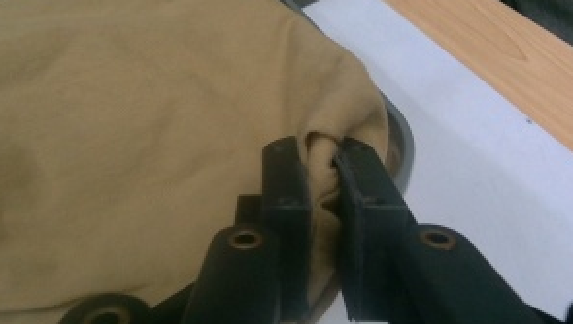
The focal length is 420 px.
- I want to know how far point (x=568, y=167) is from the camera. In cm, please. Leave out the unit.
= 26.6
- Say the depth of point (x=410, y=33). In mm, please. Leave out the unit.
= 350
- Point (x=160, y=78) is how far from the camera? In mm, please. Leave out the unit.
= 185
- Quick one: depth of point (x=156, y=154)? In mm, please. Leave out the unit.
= 173
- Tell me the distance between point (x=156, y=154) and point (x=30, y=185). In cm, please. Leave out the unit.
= 5.0
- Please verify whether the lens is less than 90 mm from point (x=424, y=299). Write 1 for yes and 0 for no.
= 1
